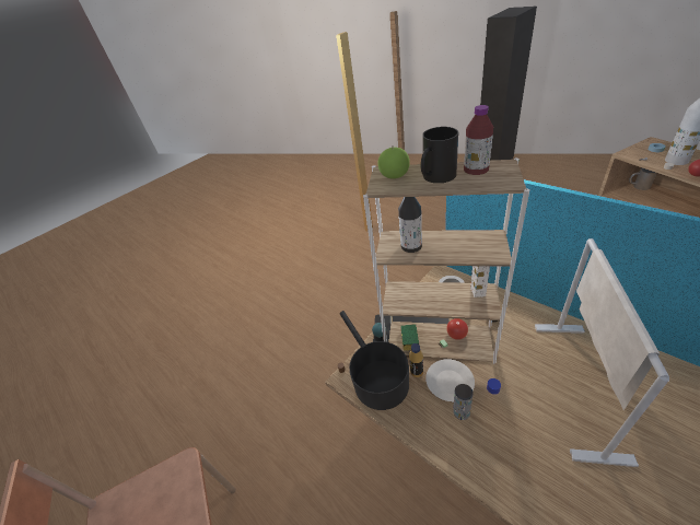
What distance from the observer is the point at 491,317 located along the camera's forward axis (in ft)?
3.737

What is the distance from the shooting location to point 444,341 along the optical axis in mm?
1354

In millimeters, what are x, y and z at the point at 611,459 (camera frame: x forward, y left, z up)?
(999, -723, -545)

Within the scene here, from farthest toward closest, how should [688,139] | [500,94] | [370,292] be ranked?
[370,292] → [500,94] → [688,139]

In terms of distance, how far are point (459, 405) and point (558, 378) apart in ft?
1.251

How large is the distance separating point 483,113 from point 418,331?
33.54 inches

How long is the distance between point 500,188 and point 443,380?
711 mm

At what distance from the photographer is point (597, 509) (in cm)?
93.2

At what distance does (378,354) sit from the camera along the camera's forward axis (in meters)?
1.333

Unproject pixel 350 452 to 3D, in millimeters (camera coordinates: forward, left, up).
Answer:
(1815, -3, -951)

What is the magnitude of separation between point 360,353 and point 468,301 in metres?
0.417

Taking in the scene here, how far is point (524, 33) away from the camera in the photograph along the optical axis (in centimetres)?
195.5

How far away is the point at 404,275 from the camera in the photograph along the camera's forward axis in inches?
106.89

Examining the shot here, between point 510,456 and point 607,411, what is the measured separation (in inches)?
13.49

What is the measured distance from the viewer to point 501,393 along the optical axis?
1.198 metres

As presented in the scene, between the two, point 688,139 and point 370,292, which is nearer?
point 688,139

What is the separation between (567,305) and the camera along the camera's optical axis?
4.108 ft

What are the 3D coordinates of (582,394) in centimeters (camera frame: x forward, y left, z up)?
(115.7, -74.2, -42.1)

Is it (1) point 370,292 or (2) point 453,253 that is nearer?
(2) point 453,253

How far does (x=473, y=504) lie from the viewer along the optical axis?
1.575 meters

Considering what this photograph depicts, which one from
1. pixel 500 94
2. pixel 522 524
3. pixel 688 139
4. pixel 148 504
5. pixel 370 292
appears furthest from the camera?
pixel 370 292

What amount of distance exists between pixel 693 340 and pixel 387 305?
3.390ft

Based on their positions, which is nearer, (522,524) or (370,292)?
(522,524)
